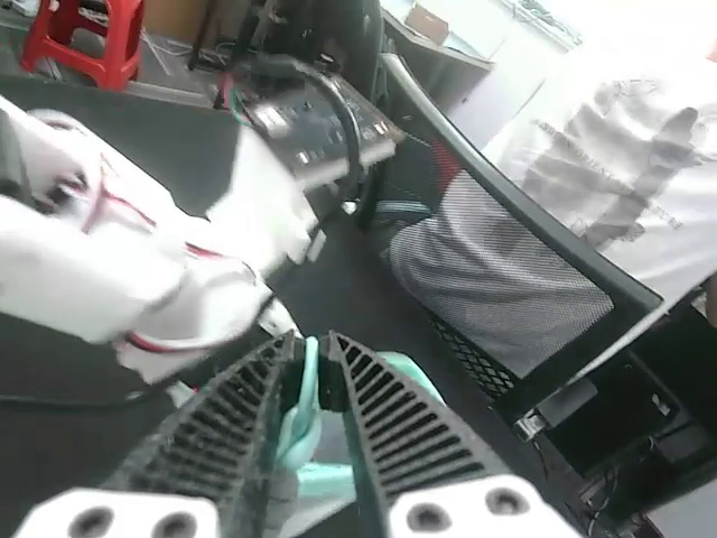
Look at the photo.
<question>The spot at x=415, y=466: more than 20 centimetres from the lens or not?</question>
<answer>no</answer>
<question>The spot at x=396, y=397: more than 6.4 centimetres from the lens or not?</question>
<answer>yes</answer>
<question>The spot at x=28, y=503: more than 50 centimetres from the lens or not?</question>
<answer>no</answer>
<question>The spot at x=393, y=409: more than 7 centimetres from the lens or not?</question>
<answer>yes</answer>
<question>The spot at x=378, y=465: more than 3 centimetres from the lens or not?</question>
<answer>yes</answer>
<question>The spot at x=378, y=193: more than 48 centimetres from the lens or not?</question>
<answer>yes</answer>
